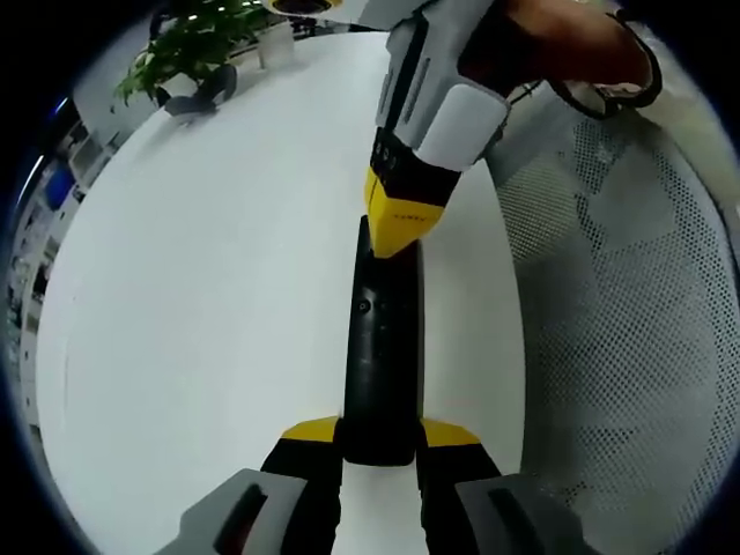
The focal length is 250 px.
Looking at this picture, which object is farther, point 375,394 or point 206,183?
point 206,183

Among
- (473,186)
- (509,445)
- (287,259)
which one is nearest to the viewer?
(509,445)

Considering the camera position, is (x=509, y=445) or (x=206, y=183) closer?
(x=509, y=445)

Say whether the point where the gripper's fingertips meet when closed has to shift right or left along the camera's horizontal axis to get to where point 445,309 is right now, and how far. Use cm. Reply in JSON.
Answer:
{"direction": "right", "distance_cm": 4.2}

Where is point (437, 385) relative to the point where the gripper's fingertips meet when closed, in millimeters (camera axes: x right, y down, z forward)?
(35, 1, 9)

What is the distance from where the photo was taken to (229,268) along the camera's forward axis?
15.8 centimetres

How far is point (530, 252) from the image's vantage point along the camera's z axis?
6.68 inches

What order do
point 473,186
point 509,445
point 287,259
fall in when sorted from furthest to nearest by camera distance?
point 473,186, point 287,259, point 509,445

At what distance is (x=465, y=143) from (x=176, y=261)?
0.760 ft

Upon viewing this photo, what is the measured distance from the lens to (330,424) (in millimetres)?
92

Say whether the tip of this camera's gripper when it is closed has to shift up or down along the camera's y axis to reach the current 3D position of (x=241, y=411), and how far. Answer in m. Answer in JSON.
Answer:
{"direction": "down", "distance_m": 0.022}

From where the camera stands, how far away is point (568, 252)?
137 millimetres

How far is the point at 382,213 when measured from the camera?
96 mm

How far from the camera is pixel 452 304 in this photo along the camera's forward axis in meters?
0.150

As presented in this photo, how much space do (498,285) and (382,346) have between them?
9.2 centimetres

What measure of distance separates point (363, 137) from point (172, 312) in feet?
0.795

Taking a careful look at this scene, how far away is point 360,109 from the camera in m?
0.240

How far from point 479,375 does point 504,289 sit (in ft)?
0.202

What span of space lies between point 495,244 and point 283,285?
15.4 centimetres

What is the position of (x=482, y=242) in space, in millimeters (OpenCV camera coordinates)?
(74, -40, 168)

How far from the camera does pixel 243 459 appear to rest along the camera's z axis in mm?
111

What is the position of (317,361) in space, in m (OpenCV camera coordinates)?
(-0.038, 0.038, 0.137)

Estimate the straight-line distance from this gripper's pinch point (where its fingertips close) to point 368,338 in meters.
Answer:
0.029

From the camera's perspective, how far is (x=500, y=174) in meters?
0.200

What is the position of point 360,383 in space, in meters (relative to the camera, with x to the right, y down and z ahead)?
(-0.011, 0.045, 0.122)

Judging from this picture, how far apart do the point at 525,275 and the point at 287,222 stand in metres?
0.192

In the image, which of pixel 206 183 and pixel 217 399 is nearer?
pixel 217 399
